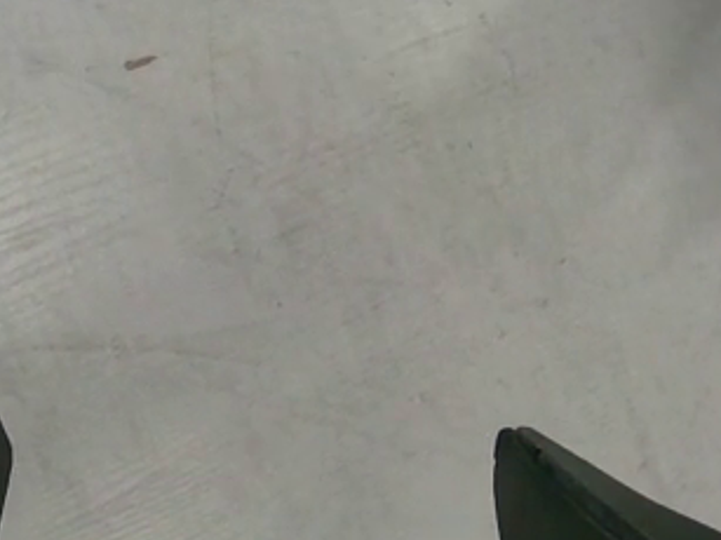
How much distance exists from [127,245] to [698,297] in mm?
261

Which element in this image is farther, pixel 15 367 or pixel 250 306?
pixel 250 306

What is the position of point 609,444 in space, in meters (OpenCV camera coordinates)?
(0.109, 0.078, 0.413)

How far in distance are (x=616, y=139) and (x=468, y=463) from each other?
0.157 metres

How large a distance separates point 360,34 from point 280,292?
108 mm

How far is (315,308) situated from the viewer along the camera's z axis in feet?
1.183

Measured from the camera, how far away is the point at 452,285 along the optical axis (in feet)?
1.264

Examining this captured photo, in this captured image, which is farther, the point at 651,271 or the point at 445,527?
the point at 651,271

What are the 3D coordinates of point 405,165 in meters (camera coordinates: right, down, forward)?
(0.017, -0.041, 0.379)

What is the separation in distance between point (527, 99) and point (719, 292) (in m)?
0.132

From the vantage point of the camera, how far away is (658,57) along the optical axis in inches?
17.04

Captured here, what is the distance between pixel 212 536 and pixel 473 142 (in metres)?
0.191

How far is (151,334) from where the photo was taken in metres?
0.334

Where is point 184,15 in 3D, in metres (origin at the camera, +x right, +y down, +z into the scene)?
(-0.066, -0.094, 0.346)

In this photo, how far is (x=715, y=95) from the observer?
0.445 meters

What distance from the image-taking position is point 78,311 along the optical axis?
1.062 ft

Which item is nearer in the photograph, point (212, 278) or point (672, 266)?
point (212, 278)

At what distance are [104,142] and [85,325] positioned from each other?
0.218 feet

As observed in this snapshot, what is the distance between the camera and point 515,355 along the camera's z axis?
0.396 m

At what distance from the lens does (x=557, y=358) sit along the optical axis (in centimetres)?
40.4

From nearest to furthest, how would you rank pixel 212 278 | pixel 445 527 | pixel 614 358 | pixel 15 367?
pixel 15 367 < pixel 212 278 < pixel 445 527 < pixel 614 358

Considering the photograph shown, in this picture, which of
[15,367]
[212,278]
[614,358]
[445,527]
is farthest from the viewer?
[614,358]

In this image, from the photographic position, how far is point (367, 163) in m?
0.373
